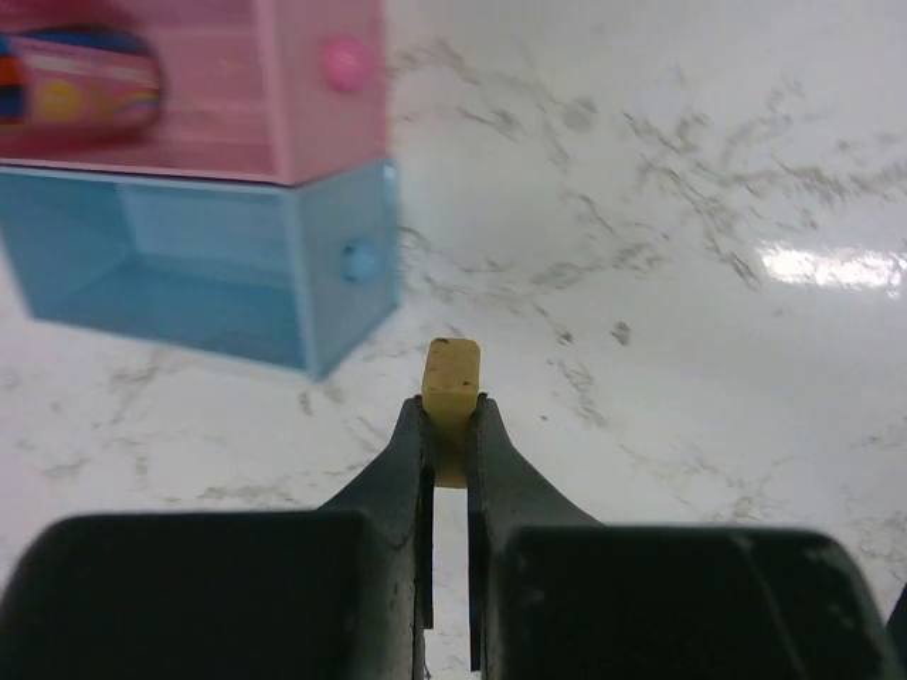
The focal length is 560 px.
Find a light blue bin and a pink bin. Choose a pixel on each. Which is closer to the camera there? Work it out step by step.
Light blue bin: at (275, 275), depth: about 29.4 cm
Pink bin: at (275, 81), depth: about 17.2 cm
Depths: 17.2 < 29.4
Closer to the camera: pink bin
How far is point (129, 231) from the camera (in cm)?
31.0
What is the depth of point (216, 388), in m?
0.344
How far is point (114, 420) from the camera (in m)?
0.392
